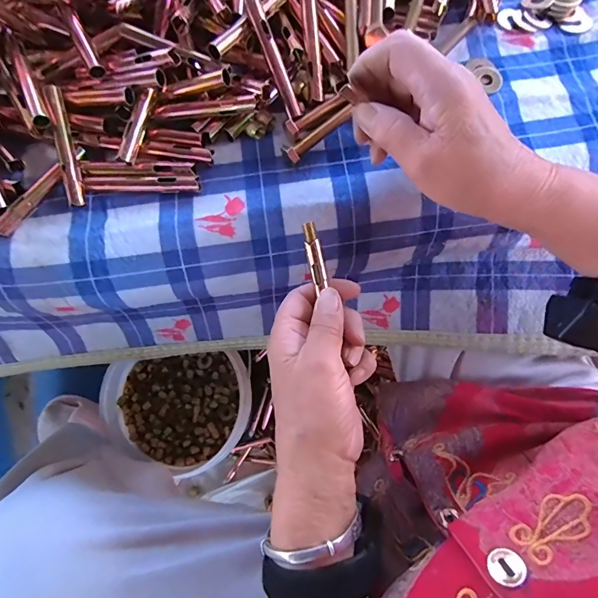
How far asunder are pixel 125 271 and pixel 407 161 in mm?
205

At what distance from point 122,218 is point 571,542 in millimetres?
320

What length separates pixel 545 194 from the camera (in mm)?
219

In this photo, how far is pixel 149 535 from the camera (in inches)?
12.59

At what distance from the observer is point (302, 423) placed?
0.736 ft

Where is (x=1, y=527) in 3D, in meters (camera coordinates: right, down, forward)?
(-0.217, 0.166, 0.292)

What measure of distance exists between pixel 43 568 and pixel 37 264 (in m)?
0.214

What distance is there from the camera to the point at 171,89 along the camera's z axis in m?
0.304

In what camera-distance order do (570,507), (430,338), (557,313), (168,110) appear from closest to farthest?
(570,507), (557,313), (168,110), (430,338)

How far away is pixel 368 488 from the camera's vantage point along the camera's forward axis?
1.096 feet

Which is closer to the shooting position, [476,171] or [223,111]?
[476,171]

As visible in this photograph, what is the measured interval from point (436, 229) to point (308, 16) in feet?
0.603

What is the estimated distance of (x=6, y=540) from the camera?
0.934 ft

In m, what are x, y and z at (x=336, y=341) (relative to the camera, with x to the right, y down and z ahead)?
(0.024, 0.027, 0.252)

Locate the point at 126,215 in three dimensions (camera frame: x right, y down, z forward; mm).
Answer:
(-126, -61, 292)

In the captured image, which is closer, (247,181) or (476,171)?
(476,171)

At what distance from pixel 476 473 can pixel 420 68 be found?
0.249 m

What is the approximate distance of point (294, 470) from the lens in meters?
0.225

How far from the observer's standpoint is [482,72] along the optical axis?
1.052 ft

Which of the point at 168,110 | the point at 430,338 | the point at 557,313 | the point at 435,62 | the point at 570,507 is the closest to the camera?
the point at 570,507

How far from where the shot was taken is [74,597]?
0.286 metres

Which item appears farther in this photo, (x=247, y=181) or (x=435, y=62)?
(x=247, y=181)

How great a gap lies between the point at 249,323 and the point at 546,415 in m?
0.258
